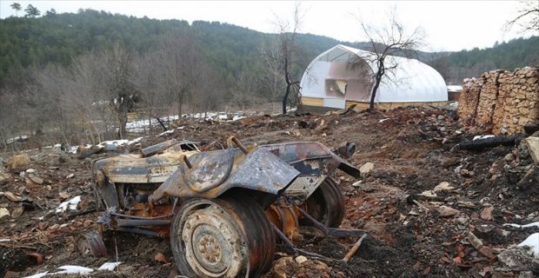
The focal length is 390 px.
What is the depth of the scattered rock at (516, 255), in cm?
356.1
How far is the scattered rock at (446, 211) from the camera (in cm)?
514.1
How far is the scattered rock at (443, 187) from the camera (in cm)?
684.0
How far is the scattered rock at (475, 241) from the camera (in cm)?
413.7
